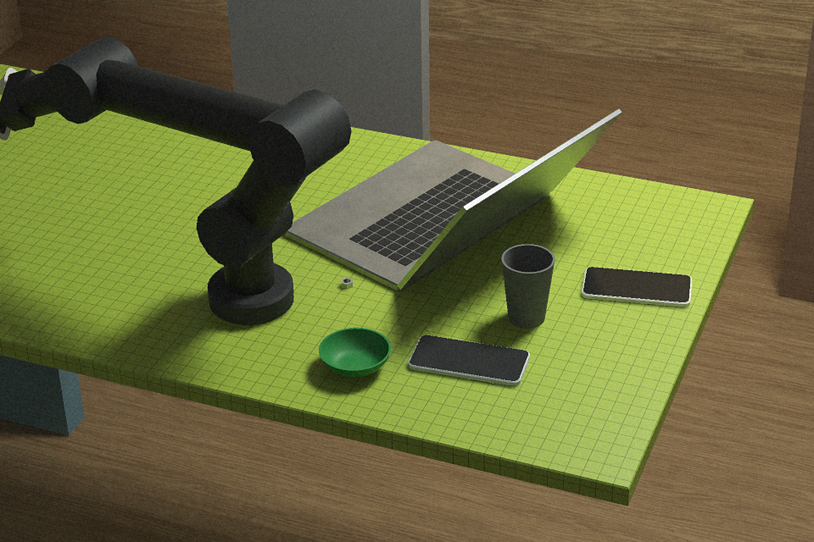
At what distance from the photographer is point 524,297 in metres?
2.334

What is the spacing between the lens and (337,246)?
252.8cm

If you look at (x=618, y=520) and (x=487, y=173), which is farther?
(x=618, y=520)

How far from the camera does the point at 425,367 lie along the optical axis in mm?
2287

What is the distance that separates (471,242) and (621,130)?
1.913 metres

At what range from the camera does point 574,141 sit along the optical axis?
7.939 ft

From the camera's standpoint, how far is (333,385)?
2.271 metres

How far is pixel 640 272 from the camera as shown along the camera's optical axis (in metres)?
2.465

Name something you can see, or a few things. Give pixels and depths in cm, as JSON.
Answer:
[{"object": "cup", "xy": [527, 284], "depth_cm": 231.8}, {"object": "phone", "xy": [637, 286], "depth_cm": 243.5}]

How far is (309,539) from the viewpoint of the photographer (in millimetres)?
3131

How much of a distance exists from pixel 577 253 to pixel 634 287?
12.5 cm

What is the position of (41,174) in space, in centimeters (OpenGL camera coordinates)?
(-57.7, 15.4, -273.8)

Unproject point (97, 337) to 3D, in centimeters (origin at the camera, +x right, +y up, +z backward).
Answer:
(-42.3, -9.1, -237.0)

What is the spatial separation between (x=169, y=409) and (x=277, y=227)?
3.918 feet

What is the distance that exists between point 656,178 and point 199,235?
2024mm

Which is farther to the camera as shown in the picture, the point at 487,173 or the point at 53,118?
the point at 53,118

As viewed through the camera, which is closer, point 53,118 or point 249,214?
point 249,214

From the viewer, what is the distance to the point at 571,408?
2.223 m
